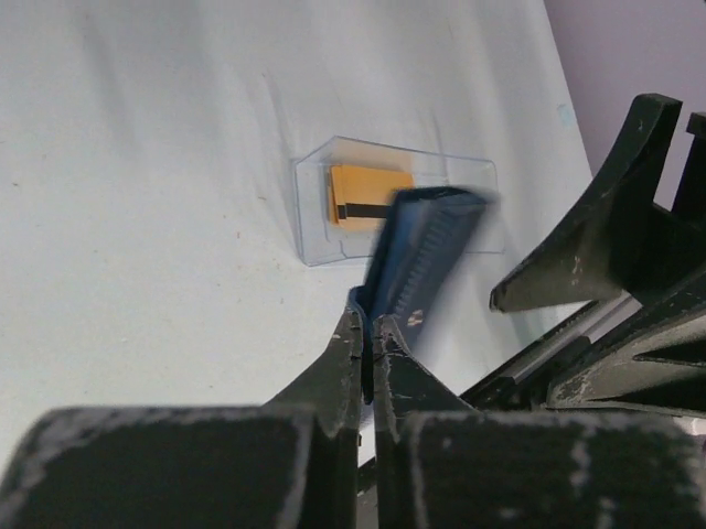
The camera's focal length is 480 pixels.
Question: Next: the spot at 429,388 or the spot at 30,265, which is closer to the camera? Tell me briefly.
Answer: The spot at 429,388 is closest.

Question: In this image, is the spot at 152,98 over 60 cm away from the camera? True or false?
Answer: False.

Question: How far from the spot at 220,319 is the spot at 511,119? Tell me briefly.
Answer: Just about 45.6 cm.

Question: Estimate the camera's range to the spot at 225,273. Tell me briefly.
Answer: Around 36.2 cm.

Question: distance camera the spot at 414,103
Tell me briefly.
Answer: I'd say 50.5 cm.

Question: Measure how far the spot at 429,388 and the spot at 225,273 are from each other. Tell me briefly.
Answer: 29.5 cm or so.

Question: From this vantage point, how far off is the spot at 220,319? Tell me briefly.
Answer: It's about 35.5 cm away.

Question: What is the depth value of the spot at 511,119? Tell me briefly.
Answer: Close to 60.7 cm.

